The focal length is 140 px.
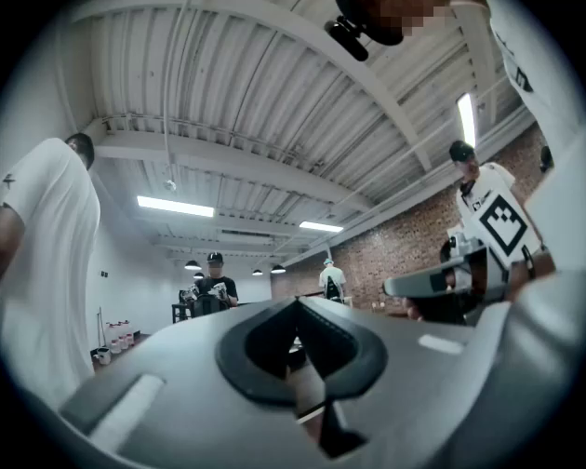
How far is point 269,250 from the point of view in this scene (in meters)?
5.034

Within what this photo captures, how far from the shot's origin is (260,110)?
120.8 centimetres

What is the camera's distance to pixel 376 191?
286.5cm

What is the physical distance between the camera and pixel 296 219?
3.662 meters

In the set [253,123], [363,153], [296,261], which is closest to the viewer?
[253,123]

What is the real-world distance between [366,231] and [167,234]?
572.6 cm

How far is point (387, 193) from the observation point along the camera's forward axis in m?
2.967

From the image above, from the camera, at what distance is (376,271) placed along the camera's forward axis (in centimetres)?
321.7

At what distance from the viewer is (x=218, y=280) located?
1361 mm

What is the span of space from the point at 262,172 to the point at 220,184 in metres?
0.977

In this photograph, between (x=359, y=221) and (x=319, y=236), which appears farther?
(x=319, y=236)

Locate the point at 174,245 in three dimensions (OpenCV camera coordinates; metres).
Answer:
(-3.615, 0.349, 3.507)

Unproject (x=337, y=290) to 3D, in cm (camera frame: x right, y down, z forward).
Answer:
(79.6, 102.0, 236.8)

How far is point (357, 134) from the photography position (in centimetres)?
158.5

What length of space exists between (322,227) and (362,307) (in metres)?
2.544

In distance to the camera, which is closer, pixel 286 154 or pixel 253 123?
pixel 253 123

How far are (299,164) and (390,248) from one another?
2.828 m

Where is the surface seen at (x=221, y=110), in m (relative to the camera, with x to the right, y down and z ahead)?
(-0.776, -1.352, 1.109)

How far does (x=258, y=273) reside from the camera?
4963 mm

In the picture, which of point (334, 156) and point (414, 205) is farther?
point (414, 205)

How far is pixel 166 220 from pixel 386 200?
4606 millimetres

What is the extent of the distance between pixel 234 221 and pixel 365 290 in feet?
12.432

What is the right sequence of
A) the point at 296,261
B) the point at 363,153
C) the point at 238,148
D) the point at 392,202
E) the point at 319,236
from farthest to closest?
the point at 296,261 → the point at 319,236 → the point at 392,202 → the point at 363,153 → the point at 238,148
